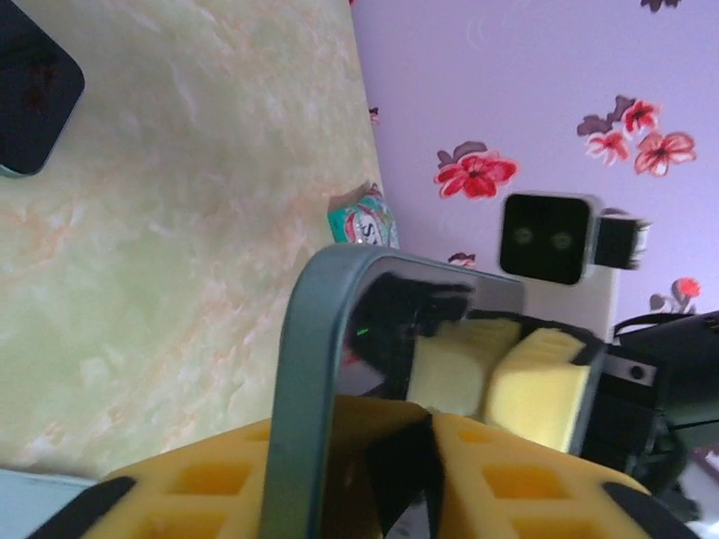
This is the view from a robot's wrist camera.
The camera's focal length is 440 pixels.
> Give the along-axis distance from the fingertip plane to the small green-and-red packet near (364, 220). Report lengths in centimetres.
39.7cm ahead.
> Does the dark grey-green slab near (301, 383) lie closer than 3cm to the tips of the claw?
nope
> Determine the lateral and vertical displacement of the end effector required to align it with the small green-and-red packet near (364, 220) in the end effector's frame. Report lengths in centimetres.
Shift 0.3cm to the left and 12.4cm down.
